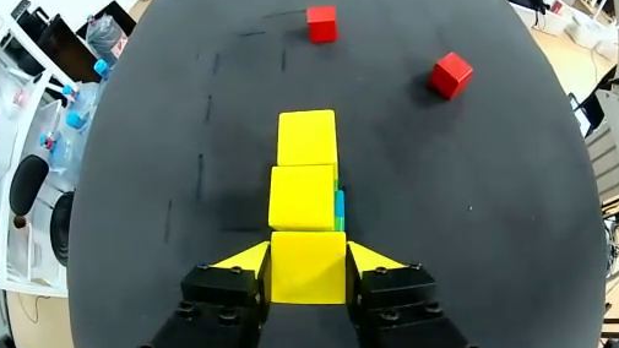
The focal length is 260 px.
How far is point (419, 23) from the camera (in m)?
0.281
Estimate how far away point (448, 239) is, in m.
0.180
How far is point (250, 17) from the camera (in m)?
0.320
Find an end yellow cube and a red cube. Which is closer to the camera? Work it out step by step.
End yellow cube: at (308, 132), depth ≈ 13.4 cm
Red cube: at (451, 74), depth ≈ 20.8 cm
Comparison: 13.4 < 20.8
Answer: end yellow cube
